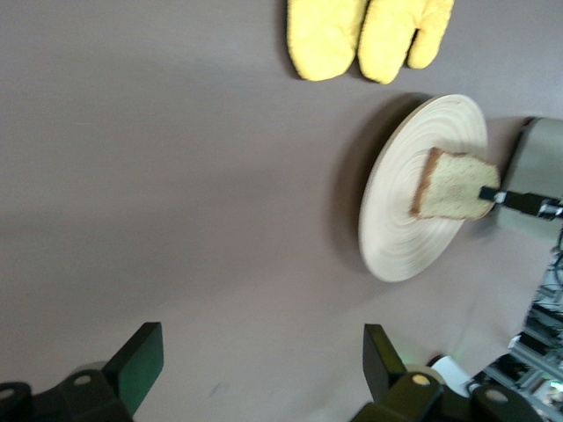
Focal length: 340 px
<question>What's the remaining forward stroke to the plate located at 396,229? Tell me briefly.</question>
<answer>Something like 38.8 cm.</answer>
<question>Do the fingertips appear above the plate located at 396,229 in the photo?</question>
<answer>No.</answer>
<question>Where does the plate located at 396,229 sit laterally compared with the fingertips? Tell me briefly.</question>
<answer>Just about 19.0 cm to the right.</answer>
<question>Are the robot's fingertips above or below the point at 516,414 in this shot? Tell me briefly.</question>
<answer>The robot's fingertips appear above the point at 516,414 in the shot.</answer>
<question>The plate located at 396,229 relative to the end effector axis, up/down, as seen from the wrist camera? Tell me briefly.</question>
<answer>A correction of 0.5 cm up.</answer>
